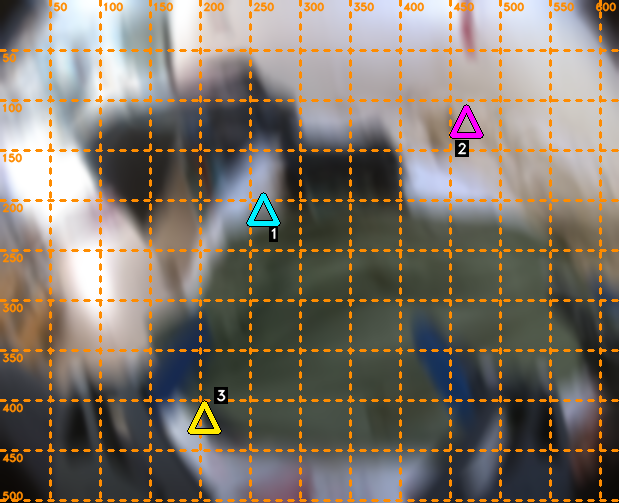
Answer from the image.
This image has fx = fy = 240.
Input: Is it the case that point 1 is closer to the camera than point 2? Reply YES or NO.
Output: YES
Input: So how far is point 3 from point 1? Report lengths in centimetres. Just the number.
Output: 43.1
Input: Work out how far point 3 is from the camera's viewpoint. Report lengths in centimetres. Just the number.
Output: 17.6
